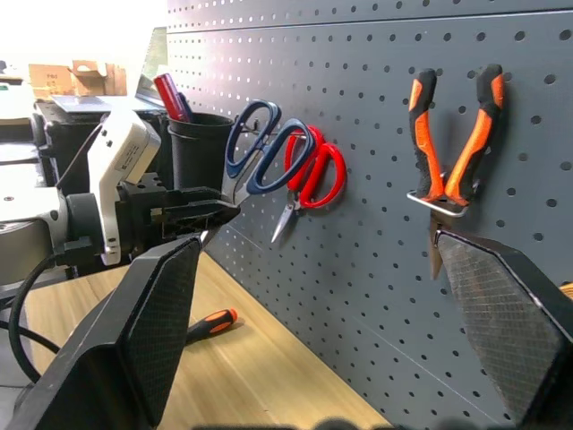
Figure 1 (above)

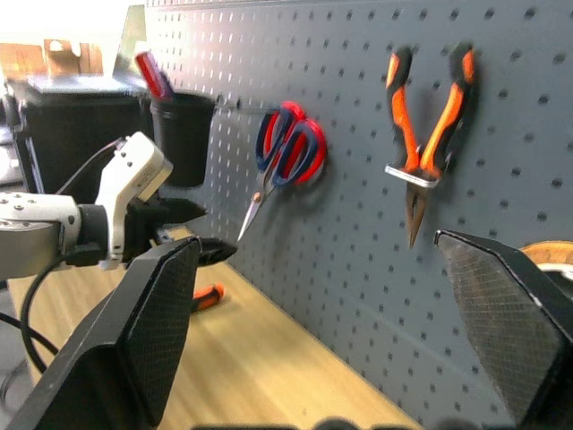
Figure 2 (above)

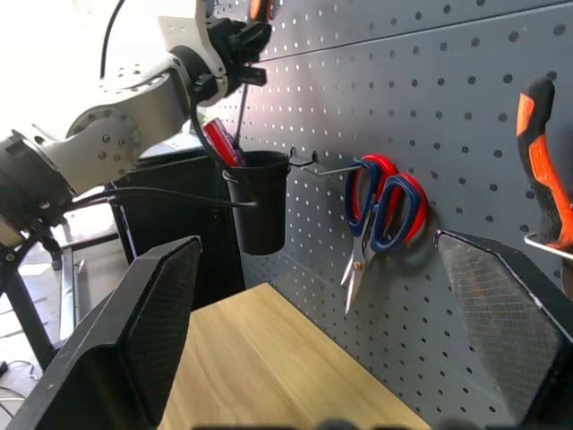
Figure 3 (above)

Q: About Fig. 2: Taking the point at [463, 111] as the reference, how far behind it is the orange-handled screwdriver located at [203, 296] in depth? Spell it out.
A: nine inches
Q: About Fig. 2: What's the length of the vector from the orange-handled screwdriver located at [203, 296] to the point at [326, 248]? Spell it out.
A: eight inches
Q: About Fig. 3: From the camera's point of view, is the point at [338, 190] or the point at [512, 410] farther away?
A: the point at [338, 190]
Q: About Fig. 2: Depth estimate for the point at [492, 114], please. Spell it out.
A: ten inches
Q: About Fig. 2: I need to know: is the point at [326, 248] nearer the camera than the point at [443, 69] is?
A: no
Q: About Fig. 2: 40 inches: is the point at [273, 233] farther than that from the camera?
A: no
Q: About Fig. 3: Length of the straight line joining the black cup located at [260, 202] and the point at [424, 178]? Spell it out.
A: seven inches
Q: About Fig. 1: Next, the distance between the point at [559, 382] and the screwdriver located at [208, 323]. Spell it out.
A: eighteen inches
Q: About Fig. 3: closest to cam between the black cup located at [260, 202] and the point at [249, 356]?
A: the black cup located at [260, 202]
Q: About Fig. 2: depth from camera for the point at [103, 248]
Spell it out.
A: eleven inches
